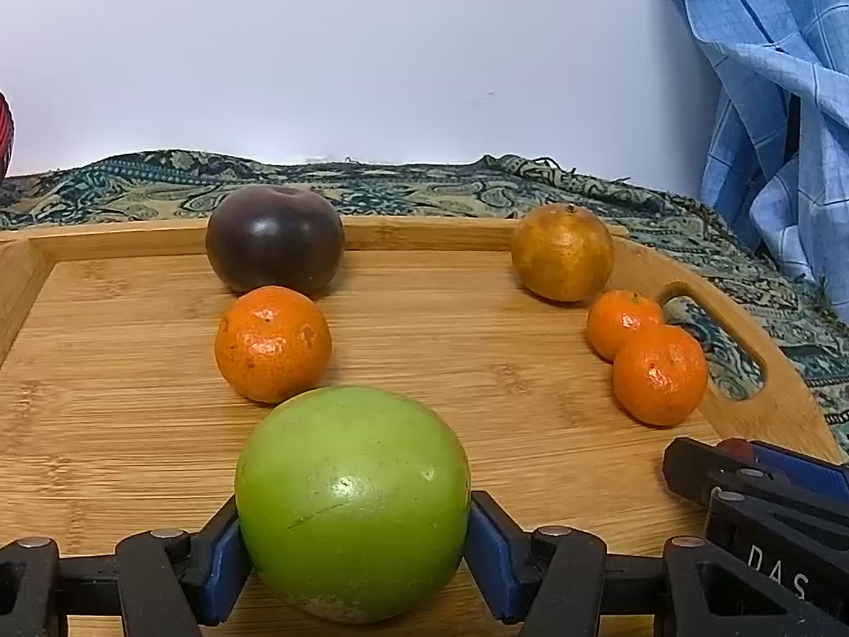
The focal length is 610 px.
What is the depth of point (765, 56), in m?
0.446
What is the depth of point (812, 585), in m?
0.093
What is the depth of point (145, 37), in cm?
51.2
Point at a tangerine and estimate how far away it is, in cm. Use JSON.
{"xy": [274, 337], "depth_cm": 20.6}
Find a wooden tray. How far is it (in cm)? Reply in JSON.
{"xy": [87, 421], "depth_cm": 20.8}
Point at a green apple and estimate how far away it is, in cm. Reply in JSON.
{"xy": [350, 481], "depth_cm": 11.7}
